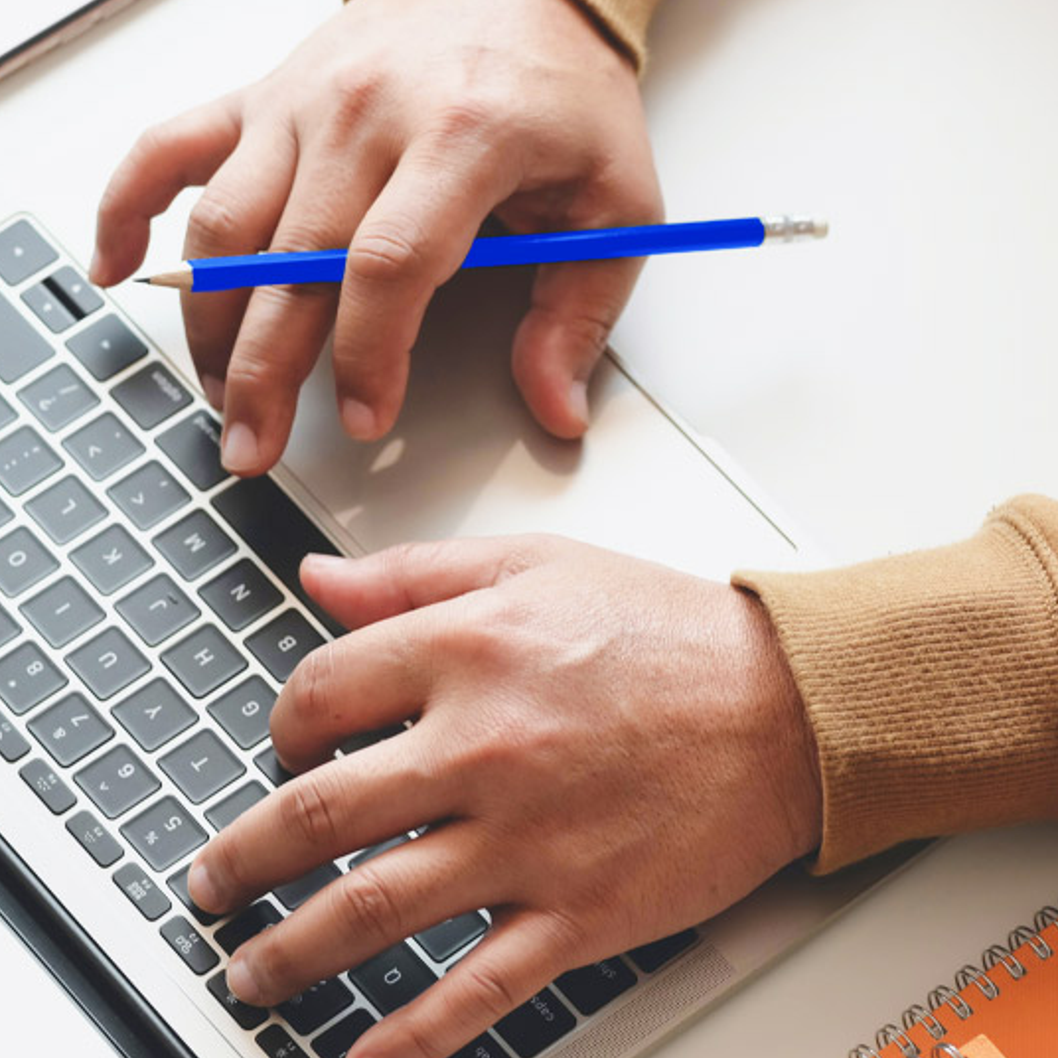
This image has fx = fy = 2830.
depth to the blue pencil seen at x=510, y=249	70 cm
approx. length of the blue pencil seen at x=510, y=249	17 cm
